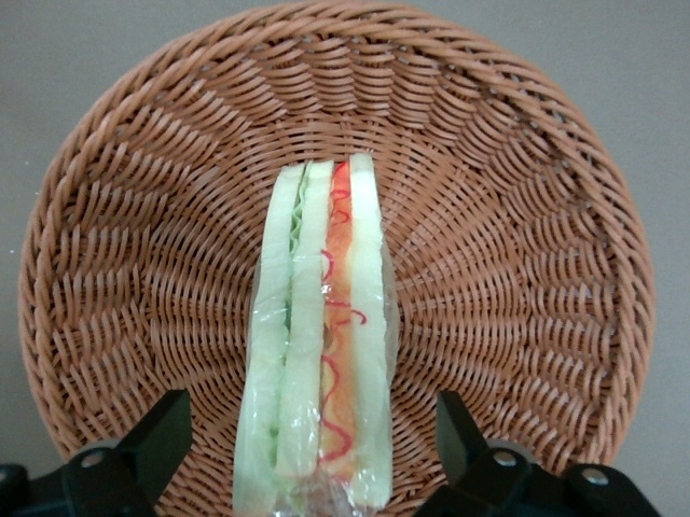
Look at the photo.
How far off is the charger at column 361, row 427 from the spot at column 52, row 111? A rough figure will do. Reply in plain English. I don't see a charger.
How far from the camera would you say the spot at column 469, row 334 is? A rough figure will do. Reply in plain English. The camera is 233 mm from the spot at column 469, row 334.
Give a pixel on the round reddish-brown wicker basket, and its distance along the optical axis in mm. column 518, row 214, 222 mm
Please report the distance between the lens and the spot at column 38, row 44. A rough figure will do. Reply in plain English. I'd say 229 mm.
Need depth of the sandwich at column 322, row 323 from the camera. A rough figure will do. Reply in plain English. Close to 146 mm.
